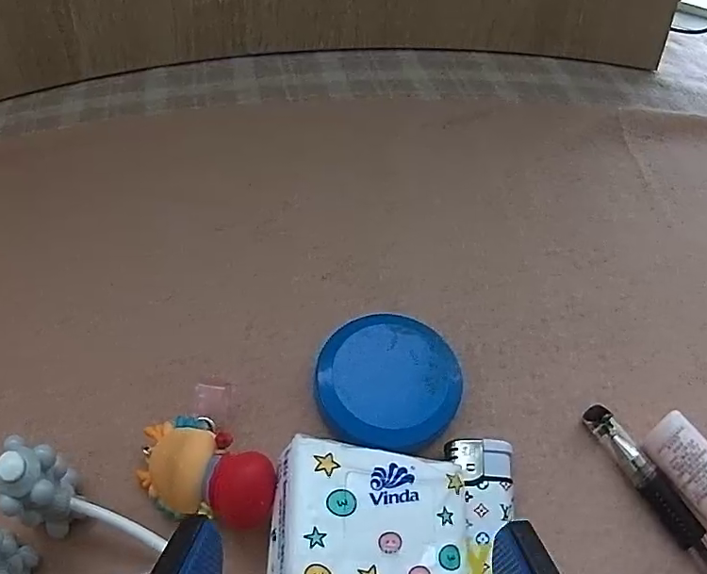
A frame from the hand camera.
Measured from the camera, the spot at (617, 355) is 0.22 m away.
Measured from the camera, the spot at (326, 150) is 0.27 m away.
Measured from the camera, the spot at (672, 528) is 0.17 m away.
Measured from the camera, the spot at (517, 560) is 0.10 m away.
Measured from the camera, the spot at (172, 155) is 0.26 m away.
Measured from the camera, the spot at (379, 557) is 0.14 m away.
